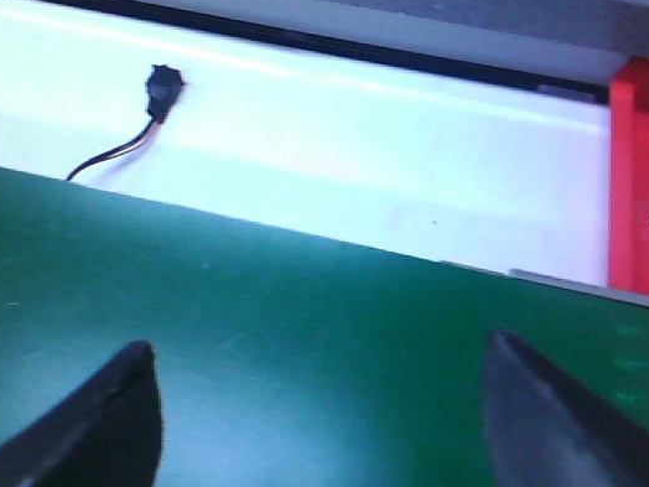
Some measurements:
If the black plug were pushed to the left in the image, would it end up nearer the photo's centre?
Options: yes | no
no
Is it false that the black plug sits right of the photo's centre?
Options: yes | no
yes
